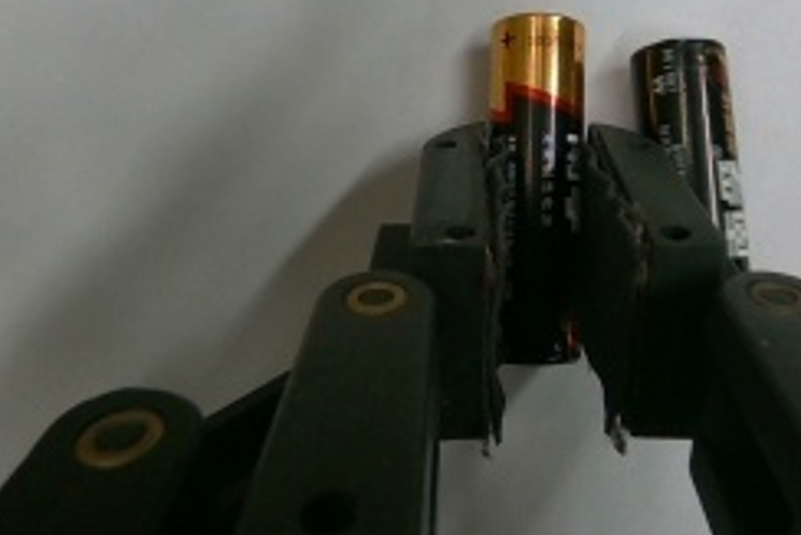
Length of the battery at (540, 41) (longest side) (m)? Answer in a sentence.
Along its longest axis, the battery at (540, 41) measures 0.044 metres.
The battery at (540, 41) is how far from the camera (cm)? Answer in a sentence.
From the lens, the battery at (540, 41) is about 9.0 centimetres away.
